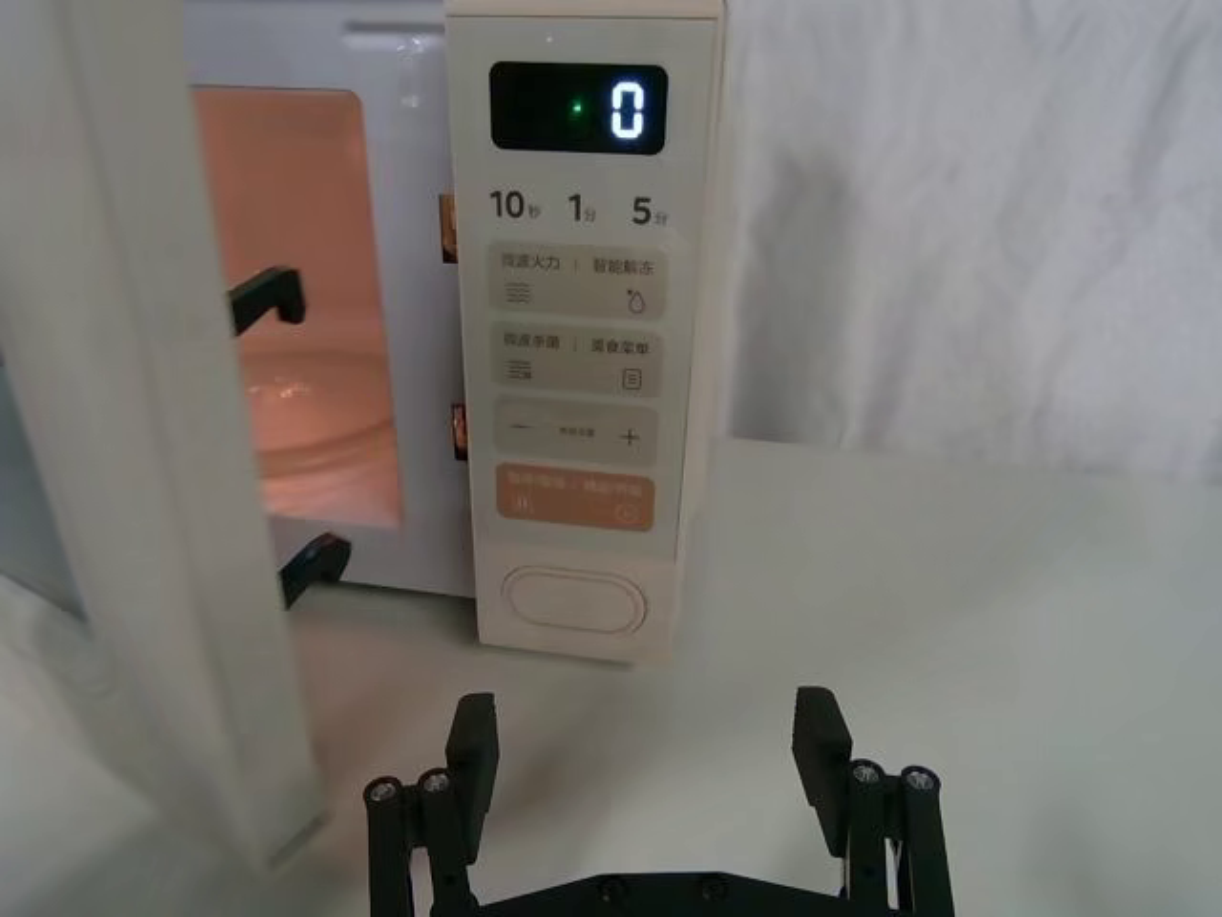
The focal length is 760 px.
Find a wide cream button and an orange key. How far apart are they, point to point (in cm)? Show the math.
Wide cream button: pixel (569, 598), depth ≈ 29.6 cm
Orange key: pixel (577, 497), depth ≈ 27.6 cm
Gap in the image plane ≈ 4.1 cm
Depth gap = 29.6 - 27.6 = 2.0 cm
Straight-line distance = sqrt(gap in the image plane^2 + depth gap^2) = sqrt(4.1^2 + 2.0^2) = 4.6 cm
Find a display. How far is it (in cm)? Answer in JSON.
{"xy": [579, 107], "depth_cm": 21.9}
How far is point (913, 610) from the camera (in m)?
0.37
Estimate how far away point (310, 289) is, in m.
0.57
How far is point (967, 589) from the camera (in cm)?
38.4
